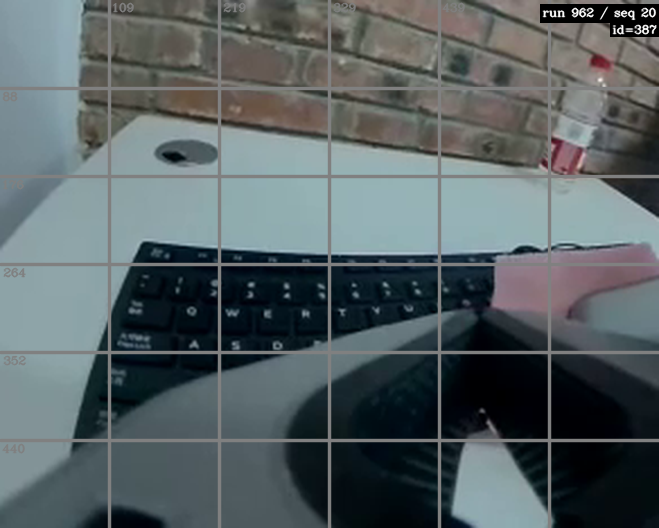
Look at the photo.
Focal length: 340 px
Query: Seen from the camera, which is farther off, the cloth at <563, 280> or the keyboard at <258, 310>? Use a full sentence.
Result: Of the cloth at <563, 280> and the keyboard at <258, 310>, the one farther from the camera is the keyboard.
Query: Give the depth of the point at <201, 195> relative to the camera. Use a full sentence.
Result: In camera coordinates, the point at <201, 195> has a depth of 32.6 cm.
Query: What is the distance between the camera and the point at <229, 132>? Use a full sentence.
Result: From the viewpoint of this photo, the point at <229, 132> is 44.1 cm away.
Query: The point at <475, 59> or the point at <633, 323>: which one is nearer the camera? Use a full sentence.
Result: Looking at the point at <475, 59> and the point at <633, 323>, what sits nearer the lens is the point at <633, 323>.
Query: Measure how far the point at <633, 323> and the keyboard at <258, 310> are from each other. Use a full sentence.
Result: The 3D distance between the point at <633, 323> and the keyboard at <258, 310> comes to 18.3 cm.
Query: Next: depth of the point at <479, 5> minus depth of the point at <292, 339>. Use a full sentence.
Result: The depth of the point at <479, 5> exceeds that of the point at <292, 339> by 15.9 cm.
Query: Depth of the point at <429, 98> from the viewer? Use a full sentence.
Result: The distance between the lens and the point at <429, 98> is 43.7 cm.
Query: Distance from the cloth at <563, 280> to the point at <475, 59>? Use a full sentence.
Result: The actual distance between the point at <475, 59> and the cloth at <563, 280> is close to 39.7 cm.
